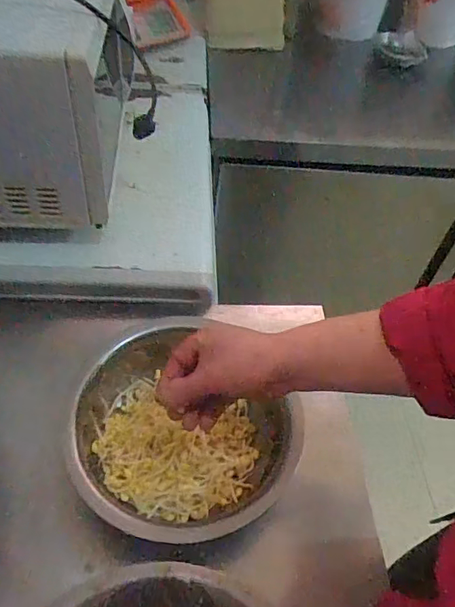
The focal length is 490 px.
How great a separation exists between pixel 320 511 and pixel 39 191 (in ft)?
1.844

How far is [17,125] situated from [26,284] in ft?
0.724

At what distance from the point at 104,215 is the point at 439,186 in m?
0.778

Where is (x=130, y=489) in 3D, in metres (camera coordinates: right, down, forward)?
(-0.104, 0.199, 0.520)

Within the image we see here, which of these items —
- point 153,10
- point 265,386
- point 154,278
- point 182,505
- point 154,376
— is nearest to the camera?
point 265,386

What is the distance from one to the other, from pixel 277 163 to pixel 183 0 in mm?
845

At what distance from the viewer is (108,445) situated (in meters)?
0.551

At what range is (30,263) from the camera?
72.3 centimetres

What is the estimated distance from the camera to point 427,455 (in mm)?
609

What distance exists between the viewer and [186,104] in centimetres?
107.8

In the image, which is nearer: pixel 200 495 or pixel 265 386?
pixel 265 386

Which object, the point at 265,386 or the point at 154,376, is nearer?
the point at 265,386

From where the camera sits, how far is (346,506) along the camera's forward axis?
588 millimetres

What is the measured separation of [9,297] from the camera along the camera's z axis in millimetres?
714

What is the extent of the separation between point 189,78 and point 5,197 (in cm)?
81.8

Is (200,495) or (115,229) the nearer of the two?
(200,495)

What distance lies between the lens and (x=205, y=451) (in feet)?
1.784

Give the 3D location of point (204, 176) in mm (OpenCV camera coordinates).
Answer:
(-51, -277, 1059)

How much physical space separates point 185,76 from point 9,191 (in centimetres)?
81.3

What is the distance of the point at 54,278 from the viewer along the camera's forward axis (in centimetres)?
71.3

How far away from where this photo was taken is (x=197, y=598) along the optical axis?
16.31 inches

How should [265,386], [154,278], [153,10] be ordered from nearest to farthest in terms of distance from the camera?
[265,386] → [154,278] → [153,10]

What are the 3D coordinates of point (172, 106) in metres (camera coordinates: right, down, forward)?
(-0.120, -0.434, 1.071)
